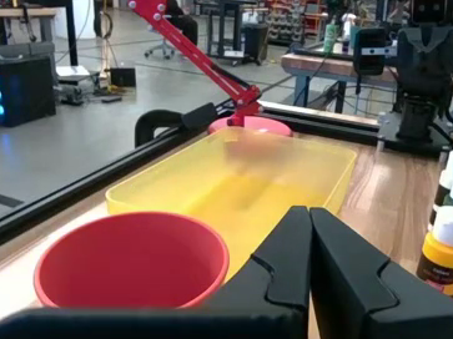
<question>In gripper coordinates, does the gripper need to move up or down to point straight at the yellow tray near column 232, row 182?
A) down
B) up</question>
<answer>A) down</answer>
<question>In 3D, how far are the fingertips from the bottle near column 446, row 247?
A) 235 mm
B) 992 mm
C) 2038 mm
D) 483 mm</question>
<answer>A) 235 mm</answer>
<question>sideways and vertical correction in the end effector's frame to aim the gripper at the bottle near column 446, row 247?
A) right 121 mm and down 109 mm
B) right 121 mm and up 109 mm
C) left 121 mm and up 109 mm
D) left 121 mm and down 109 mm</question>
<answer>A) right 121 mm and down 109 mm</answer>
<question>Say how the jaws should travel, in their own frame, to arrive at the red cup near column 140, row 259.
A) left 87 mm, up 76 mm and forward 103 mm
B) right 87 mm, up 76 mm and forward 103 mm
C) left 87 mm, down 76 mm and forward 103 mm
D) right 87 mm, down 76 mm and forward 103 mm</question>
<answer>C) left 87 mm, down 76 mm and forward 103 mm</answer>
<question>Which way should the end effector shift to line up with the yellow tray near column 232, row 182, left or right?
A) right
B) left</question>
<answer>B) left</answer>
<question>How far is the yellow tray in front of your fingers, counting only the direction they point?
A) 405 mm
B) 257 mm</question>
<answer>A) 405 mm</answer>
